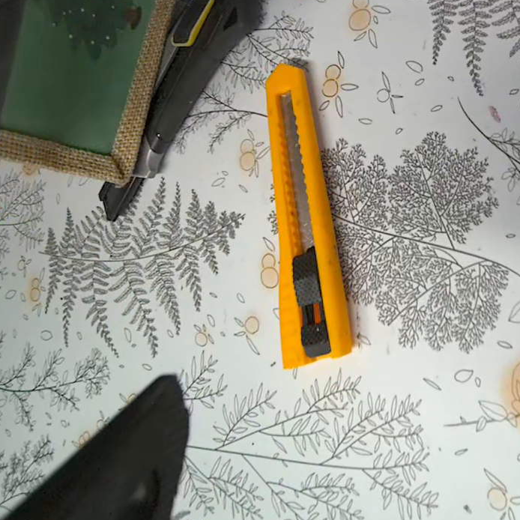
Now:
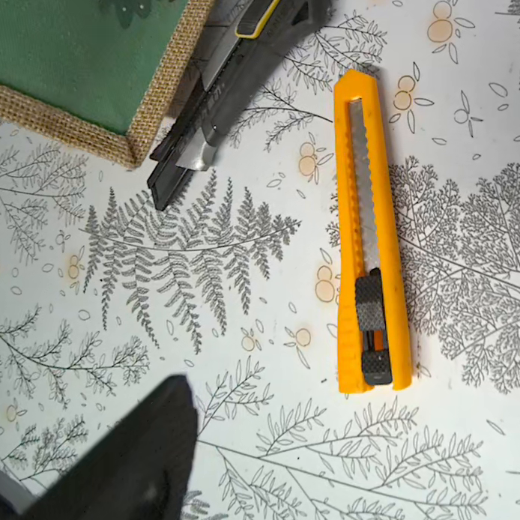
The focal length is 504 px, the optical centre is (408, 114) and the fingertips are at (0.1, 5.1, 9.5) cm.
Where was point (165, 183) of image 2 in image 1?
[115, 196]
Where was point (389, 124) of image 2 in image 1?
[319, 111]
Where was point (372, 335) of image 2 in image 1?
[310, 309]
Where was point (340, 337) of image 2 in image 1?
[281, 316]
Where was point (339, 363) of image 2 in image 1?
[282, 341]
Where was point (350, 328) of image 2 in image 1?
[289, 305]
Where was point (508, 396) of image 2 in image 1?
[441, 352]
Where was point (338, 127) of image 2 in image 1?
[271, 119]
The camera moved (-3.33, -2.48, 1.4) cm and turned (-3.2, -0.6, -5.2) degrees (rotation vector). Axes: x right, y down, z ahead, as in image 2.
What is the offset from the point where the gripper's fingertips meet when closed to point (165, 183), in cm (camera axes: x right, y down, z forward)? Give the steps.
Match in image 1: (115, 196)
Lens distortion: small
Corrected for the turn = (115, 196) rotated by (3.2, 0.6, 5.2) degrees = (119, 141)
Shift in x = 119 - 165 = -46 px
Pixels from centre = 119 - 408 = -289 px
Depth = (focal length * move right - pixels from centre * move ahead) / shift = (504 * (-3.33) - (-289) * 1.4) / (-46) = (-1678.32 - (-404.6)) / (-46) = -1273.72 / (-46) = 27.7 cm
Right of the camera ≈ -13.5 cm
Down from the camera ≈ 3.6 cm
Offset = (right, down, depth) - fingertips = (-13.5, 3.6, 27.7) - (0.1, 5.1, 9.5) = (-13.6, -1.5, 18.2) cm
Would the fingertips close on that exact spot? no
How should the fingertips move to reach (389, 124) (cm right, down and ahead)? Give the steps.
Match in image 1: (319, 111)
Lens distortion: small
Corrected for the turn = (319, 111) rotated by (3.2, 0.6, 5.2) degrees = (326, 75)
Shift in x = 326 - 389 = -63 px
Pixels from centre = 326 - 408 = -82 px
Depth = (focal length * move right - pixels from centre * move ahead) / shift = (504 * (-3.33) - (-82) * 1.4) / (-63) = (-1678.32 - (-114.8)) / (-63) = -1563.52 / (-63) = 24.8 cm
Right of the camera = (x - centre x) * depth / focal length = (389 - 408) * 24.8 / 504 = -0.9 cm
Down from the camera = (y - centre y) * depth / focal length = (124 - 114) * 24.8 / 504 = 0.5 cm
Offset = (right, down, depth) - fingertips = (-0.9, 0.5, 24.8) - (0.1, 5.1, 9.5) = (-1.0, -4.6, 15.3) cm
Would the fingertips close on that exact spot? no
